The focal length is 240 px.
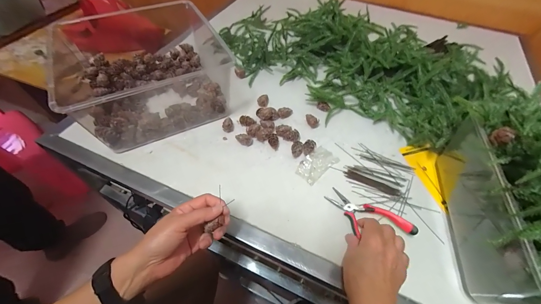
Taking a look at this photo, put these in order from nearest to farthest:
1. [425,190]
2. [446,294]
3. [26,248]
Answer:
[446,294] < [425,190] < [26,248]

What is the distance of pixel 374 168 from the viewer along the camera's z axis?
1.582 ft

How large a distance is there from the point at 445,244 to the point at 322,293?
27.3 cm

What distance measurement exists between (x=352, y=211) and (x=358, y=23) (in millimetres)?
526

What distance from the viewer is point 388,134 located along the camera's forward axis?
0.538m

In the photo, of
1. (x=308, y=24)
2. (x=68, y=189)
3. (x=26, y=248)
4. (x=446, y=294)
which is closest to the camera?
(x=446, y=294)

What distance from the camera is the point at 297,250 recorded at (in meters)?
0.385

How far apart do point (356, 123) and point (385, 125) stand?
69 millimetres

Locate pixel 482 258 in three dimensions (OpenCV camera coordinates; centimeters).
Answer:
(31.7, 16.0, 35.4)

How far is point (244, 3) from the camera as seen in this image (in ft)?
3.252

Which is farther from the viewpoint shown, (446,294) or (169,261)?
(446,294)

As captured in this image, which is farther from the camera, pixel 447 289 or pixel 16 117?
pixel 16 117

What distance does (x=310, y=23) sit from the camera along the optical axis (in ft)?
2.247

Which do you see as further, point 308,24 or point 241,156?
point 308,24

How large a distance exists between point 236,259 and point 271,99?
402 millimetres

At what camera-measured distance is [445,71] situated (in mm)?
568

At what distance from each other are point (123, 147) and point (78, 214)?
932 mm

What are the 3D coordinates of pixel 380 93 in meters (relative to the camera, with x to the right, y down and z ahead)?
(0.262, -0.140, 0.564)

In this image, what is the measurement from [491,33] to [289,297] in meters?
1.189

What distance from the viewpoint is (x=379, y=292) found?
282 mm

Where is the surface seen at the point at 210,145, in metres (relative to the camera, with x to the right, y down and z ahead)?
(-0.126, -0.013, 0.501)

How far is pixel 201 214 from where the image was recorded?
31.3 centimetres

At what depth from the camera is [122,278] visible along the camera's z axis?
279mm
